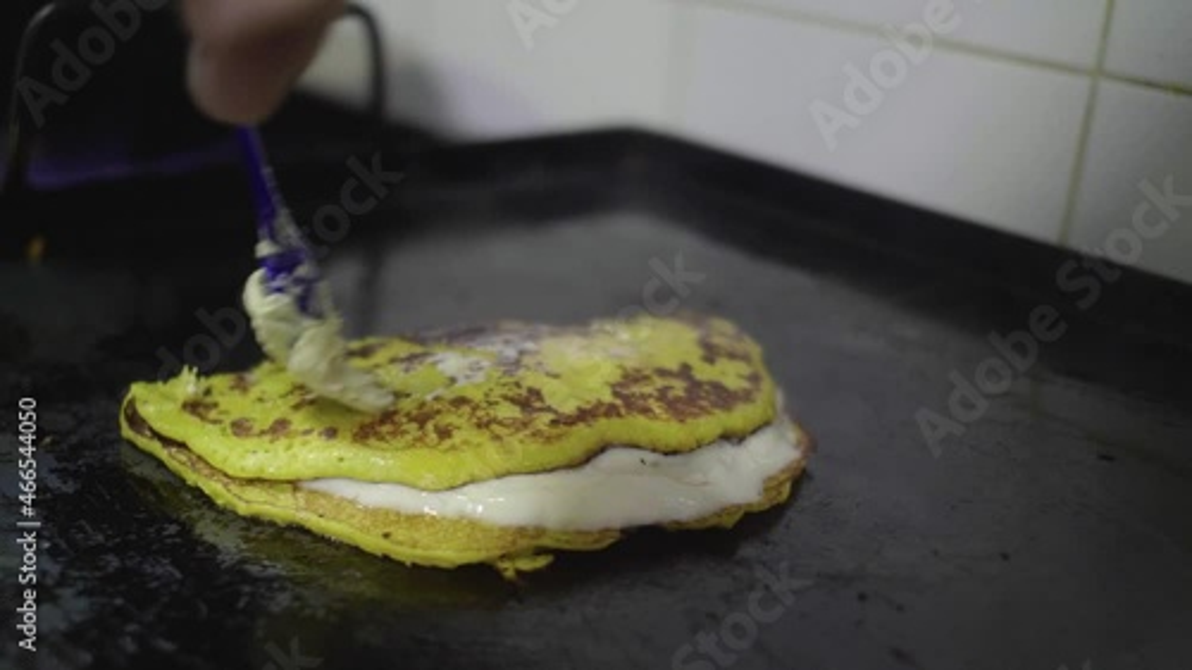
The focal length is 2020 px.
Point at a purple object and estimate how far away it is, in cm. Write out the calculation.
Position in the image: (280, 232)
Edges: (244, 127), (308, 315)
Size in pixels = √((308 - 244)² + (315 - 127)²) = 199 px
True size ≈ 5.6 cm
Distance = focal length · true size / size in pixels = 2020 · 5.6 / 199 = 56.8 cm
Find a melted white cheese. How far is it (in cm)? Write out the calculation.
Position in the image: (599, 487)
Edges: (299, 482), (799, 449)
Size in pixels = √((799 - 299)² + (482 - 449)²) = 501 px
True size ≈ 13.8 cm
Distance = focal length · true size / size in pixels = 2020 · 13.8 / 501 = 55.6 cm
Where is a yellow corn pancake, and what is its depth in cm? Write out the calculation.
Position in the image: (492, 437)
Edges: (139, 447), (797, 427)
Size in pixels = √((797 - 139)² + (447 - 427)²) = 658 px
True size ≈ 18.5 cm
Distance = focal length · true size / size in pixels = 2020 · 18.5 / 658 = 56.8 cm
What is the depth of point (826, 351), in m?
0.682
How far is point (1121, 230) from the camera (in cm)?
69.2
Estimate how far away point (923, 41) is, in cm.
74.3
